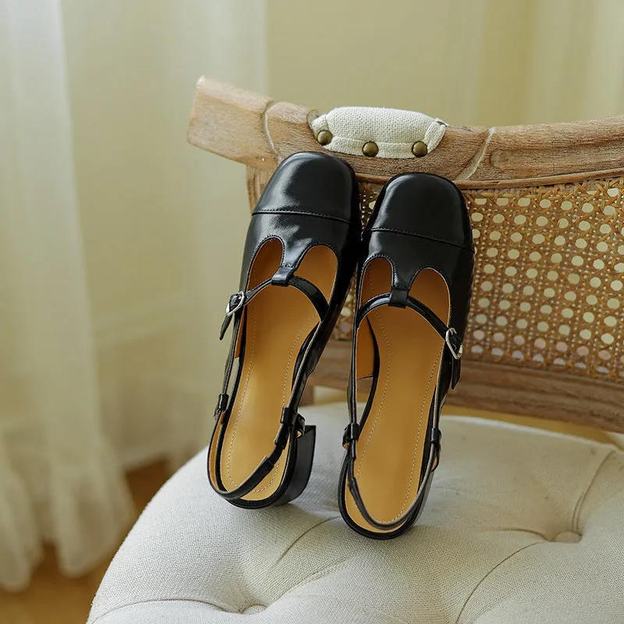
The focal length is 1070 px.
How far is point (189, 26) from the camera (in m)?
0.878
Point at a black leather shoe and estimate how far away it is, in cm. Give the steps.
Location: (404, 348)
Opposite edges: (379, 538), (429, 176)
Size in the image = sqrt((429 - 379)^2 + (538 - 176)^2) = 365 px
Physical size ≈ 23.2 cm
Depth = focal length * physical size / size in the image = 1070 * 23.2 / 365 = 68.0 cm
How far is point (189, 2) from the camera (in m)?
0.868
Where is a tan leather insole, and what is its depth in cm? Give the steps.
Location: (397, 396)
Opposite edges: (381, 532), (420, 272)
Size in the image = sqrt((420 - 381)^2 + (532 - 272)^2) = 263 px
Physical size ≈ 17.2 cm
Depth = focal length * physical size / size in the image = 1070 * 17.2 / 263 = 70.0 cm
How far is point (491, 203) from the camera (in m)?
0.694
